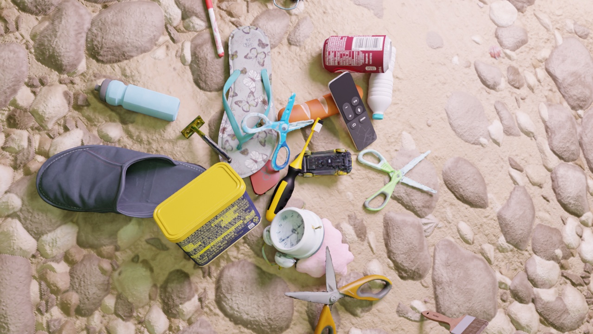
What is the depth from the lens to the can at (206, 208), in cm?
66.2
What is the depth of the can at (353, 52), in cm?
74.2
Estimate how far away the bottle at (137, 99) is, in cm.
68.4
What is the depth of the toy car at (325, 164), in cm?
75.3
